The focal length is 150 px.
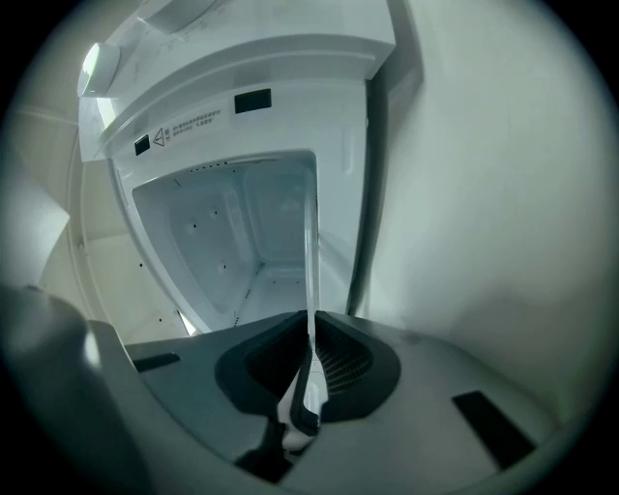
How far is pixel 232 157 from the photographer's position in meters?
0.08

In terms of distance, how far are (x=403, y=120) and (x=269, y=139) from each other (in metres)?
0.08

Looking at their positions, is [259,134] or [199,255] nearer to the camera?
[259,134]

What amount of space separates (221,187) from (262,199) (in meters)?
0.11

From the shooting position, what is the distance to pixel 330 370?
0.282 ft

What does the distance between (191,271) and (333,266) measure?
0.20 meters

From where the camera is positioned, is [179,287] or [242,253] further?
[242,253]

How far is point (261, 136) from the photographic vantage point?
0.231ft

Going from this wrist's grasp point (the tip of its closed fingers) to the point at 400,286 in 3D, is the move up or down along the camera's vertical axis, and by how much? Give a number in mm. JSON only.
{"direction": "up", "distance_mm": 26}

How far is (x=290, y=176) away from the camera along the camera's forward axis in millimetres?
315

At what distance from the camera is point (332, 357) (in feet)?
0.28

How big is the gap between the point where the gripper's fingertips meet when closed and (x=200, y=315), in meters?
0.18

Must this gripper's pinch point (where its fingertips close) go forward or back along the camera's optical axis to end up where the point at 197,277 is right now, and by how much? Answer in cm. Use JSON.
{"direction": "forward", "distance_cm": 7.8}

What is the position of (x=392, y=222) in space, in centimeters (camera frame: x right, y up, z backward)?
(5.6, 1.5, -9.3)

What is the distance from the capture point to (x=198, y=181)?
0.589 ft

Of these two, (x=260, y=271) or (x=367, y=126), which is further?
(x=260, y=271)

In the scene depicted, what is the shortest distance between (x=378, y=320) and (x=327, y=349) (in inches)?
2.14

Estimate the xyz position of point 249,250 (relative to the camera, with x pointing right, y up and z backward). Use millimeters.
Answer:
(-171, -17, -381)

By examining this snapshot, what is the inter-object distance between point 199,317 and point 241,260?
191mm

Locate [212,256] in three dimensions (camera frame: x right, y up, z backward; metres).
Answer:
(-0.187, -0.022, -0.245)

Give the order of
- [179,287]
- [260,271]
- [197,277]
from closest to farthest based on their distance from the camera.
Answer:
[179,287], [197,277], [260,271]

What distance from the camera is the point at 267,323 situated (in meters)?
0.08

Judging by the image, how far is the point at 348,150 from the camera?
0.07 m

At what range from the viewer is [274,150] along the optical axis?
7.5cm

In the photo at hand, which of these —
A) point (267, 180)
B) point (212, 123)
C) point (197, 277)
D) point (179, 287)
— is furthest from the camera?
point (267, 180)

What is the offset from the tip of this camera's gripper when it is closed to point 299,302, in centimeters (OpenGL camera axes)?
(-2.2, -8.2, -22.4)

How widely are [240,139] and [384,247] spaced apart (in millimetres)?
123
